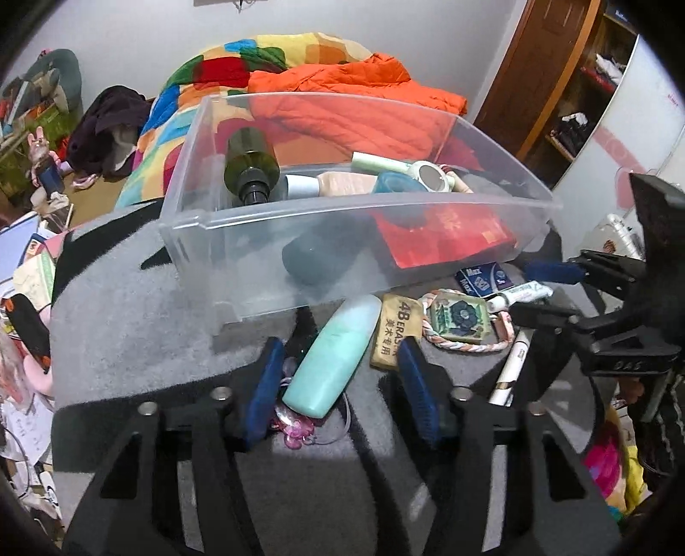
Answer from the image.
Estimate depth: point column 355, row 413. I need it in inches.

4.5 in

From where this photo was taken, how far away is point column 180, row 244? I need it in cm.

7.3 cm

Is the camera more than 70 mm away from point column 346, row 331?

yes

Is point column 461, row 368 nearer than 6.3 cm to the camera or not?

no

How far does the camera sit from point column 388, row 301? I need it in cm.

14.2 cm

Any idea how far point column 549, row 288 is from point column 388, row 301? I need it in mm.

164 mm

